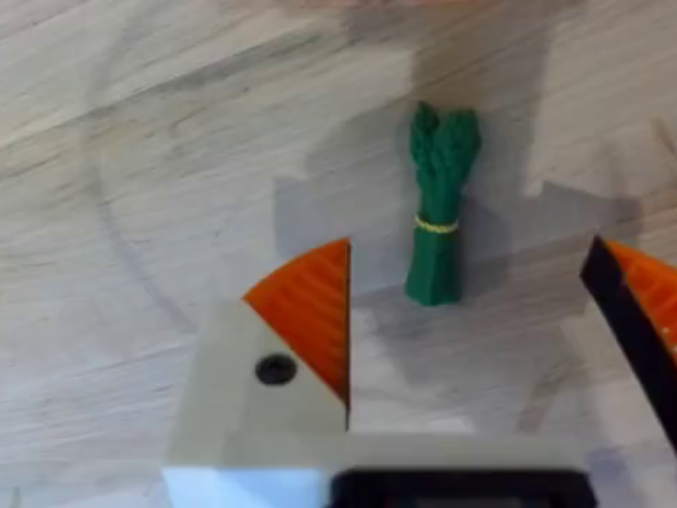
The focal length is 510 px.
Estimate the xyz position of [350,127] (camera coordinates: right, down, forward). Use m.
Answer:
(0.006, -0.061, 0.249)

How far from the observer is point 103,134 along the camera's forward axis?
26.0 cm

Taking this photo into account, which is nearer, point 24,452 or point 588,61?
point 588,61

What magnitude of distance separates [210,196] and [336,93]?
82 mm

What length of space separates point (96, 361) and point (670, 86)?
1.077 ft

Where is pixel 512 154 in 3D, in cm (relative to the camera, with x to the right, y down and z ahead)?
(8.3, -4.7, 24.5)

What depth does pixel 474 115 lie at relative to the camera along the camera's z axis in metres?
0.24

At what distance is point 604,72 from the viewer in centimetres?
23.2

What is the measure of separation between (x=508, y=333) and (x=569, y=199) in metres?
0.07

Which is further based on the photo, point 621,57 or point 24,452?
point 24,452

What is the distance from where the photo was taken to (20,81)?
0.26 meters

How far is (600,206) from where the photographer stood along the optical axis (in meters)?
0.25

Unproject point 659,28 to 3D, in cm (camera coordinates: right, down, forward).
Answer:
(14.1, -9.9, 22.5)

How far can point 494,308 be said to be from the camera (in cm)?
26.8

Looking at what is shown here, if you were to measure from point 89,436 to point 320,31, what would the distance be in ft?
0.88

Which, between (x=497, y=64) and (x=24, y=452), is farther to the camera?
(x=24, y=452)

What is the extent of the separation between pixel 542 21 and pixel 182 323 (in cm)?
23.5

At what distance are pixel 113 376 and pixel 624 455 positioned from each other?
294 mm

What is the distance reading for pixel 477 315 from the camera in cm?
27.0

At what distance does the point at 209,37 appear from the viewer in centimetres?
24.3

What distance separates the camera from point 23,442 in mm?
321
